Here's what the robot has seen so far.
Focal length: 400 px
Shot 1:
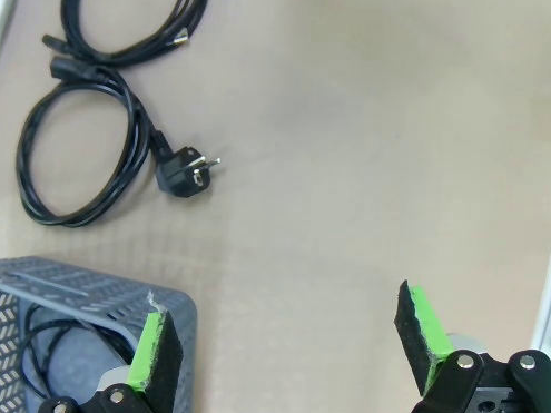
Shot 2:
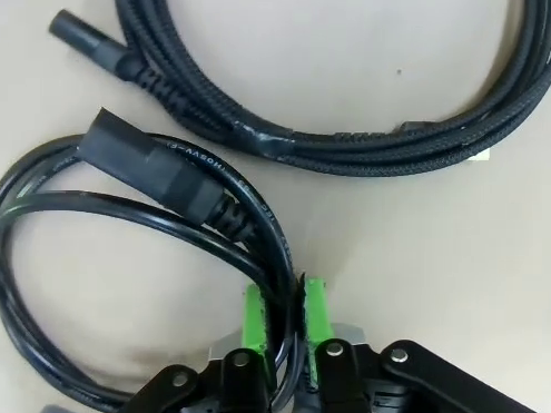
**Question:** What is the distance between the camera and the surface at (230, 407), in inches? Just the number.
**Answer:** 3.5

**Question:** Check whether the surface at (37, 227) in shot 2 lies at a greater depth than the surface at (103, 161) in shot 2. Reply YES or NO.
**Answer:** YES

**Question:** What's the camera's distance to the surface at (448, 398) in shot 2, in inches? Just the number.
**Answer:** 3.4

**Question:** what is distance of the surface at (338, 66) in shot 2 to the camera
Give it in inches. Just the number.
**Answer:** 5.3

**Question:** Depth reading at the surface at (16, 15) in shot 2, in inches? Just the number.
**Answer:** 5.0

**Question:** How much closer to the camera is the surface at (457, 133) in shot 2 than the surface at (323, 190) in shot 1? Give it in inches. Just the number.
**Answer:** 7.6

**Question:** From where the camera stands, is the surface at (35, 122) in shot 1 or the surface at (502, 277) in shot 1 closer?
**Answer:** surface at (502, 277) in shot 1

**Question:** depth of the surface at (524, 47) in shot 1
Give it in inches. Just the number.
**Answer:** 11.6

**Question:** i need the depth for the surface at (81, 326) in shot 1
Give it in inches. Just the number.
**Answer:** 13.6

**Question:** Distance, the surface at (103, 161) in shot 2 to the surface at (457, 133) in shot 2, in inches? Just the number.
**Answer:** 4.6

